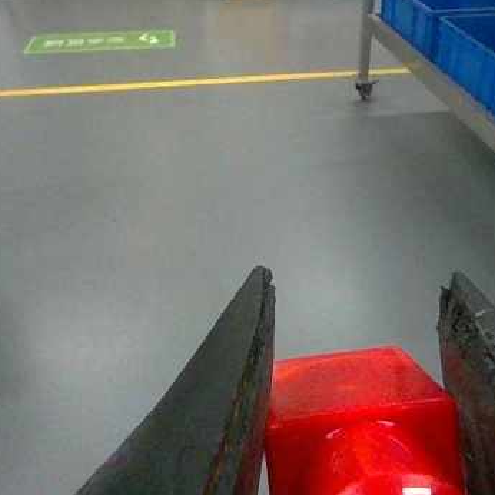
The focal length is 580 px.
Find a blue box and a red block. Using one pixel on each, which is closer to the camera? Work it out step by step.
Blue box: at (485, 52), depth ≈ 154.8 cm
Red block: at (362, 424), depth ≈ 8.4 cm
Comparison: 8.4 < 154.8
Answer: red block
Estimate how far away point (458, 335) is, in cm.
8.6
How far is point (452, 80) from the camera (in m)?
1.74
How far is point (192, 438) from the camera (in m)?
0.06
